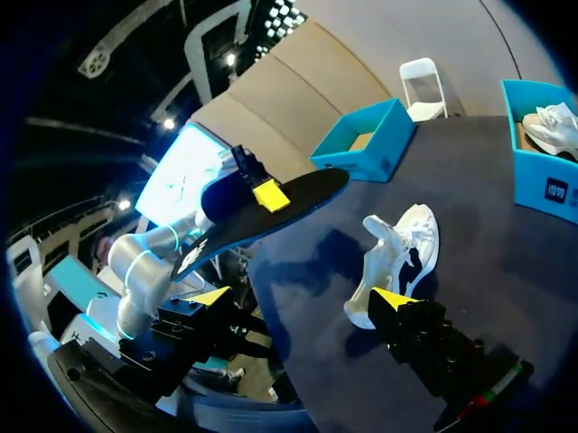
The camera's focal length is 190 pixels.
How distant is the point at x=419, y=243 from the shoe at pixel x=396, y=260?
Roughly 7.7 centimetres.
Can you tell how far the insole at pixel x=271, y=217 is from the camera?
Roughly 18.3 centimetres.
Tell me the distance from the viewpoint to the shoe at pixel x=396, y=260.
Roughly 28.7 centimetres.
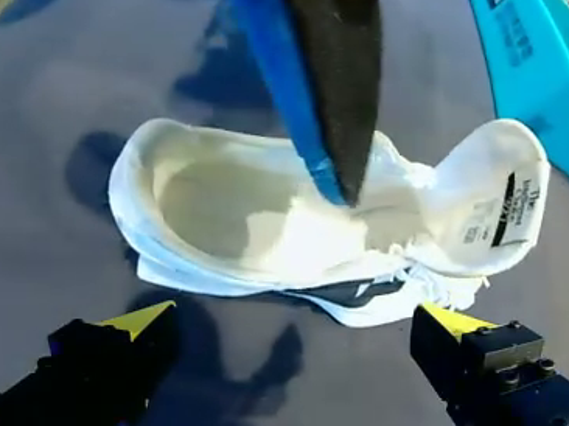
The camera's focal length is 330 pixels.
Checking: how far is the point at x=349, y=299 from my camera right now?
Roughly 19.7 centimetres.
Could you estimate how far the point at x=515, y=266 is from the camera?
Roughly 31.0 centimetres.
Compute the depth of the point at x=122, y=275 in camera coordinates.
Roughly 20.7 centimetres.
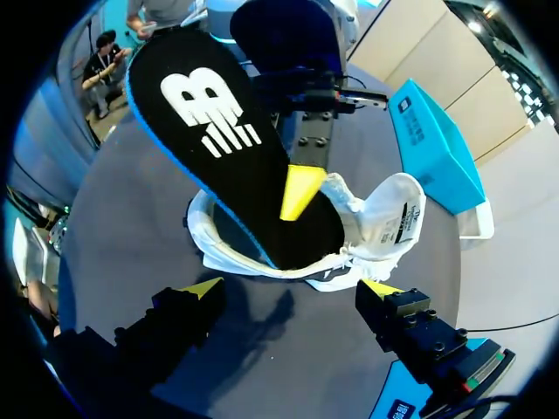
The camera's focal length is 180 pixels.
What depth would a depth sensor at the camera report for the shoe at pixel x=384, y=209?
Roughly 14.8 centimetres.
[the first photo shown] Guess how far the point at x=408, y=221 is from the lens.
Roughly 35.0 centimetres.
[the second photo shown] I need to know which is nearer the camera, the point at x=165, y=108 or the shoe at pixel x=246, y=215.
The shoe at pixel x=246, y=215.
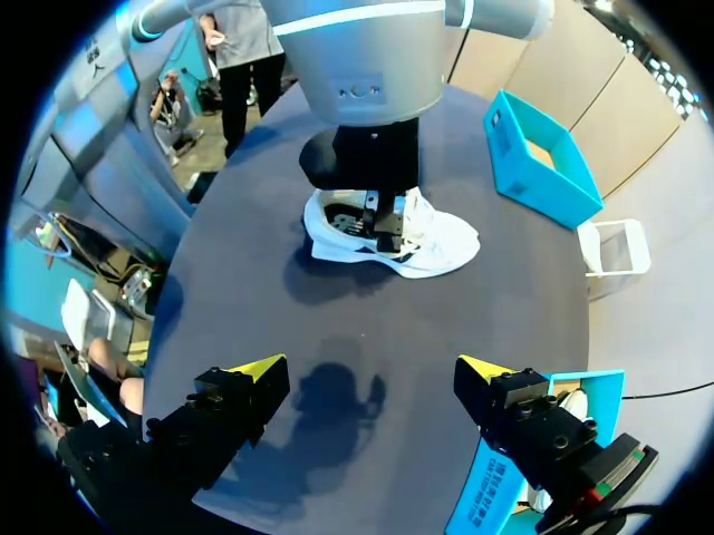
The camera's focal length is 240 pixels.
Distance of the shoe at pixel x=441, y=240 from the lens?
Roughly 35.1 centimetres.
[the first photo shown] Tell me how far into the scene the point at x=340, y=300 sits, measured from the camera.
Roughly 45.6 centimetres.
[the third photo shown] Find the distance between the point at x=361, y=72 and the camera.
Roughly 55.5 centimetres.
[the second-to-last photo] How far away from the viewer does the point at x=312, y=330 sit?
Roughly 21.7 centimetres.
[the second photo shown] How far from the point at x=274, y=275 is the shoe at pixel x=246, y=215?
Roughly 7.0 centimetres.
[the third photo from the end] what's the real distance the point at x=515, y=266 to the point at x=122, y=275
Roughly 39.5 centimetres.
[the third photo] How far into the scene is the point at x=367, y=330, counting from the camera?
Roughly 24.0 centimetres.
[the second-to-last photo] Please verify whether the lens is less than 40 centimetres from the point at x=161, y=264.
Yes.
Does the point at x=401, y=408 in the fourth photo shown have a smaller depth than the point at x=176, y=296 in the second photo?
No.
